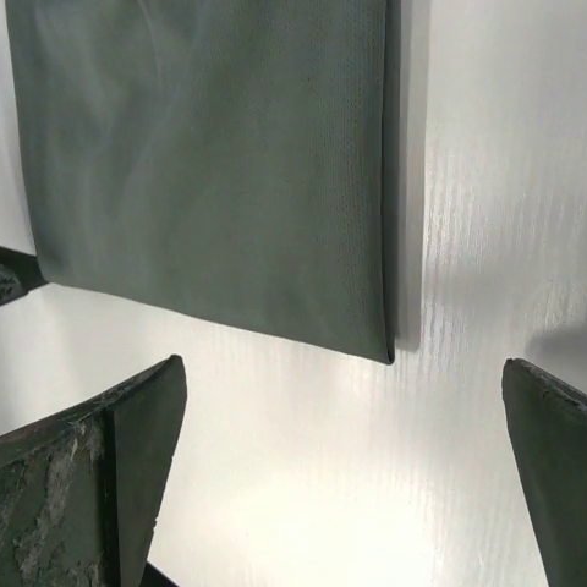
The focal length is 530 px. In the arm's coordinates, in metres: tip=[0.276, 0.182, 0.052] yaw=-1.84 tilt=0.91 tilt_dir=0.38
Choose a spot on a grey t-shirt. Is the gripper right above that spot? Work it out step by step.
Grey t-shirt: at (206, 147)
Going straight down, the gripper lands at: (413, 341)
Offset right in the image ≈ -0.097 m
Offset up in the image ≈ 0.068 m
Image right, in the arm's axes = (cos(yaw), sin(yaw)) = (cos(-1.84), sin(-1.84)) = (-0.266, -0.964)
Image up, in the arm's axes = (-sin(yaw), cos(yaw)) = (0.964, -0.266)
Move = offset right × image right + offset up × image up = -0.097 × (-0.266, -0.964) + 0.068 × (0.964, -0.266) = (0.091, 0.075) m
New position = tip + move = (0.276, 0.182) + (0.091, 0.075) = (0.367, 0.257) m
Distance to move = √(0.091² + 0.075²) = 0.118 m
Lined up (within 0.02 m)? 0.118 ≥ 0.02, so no
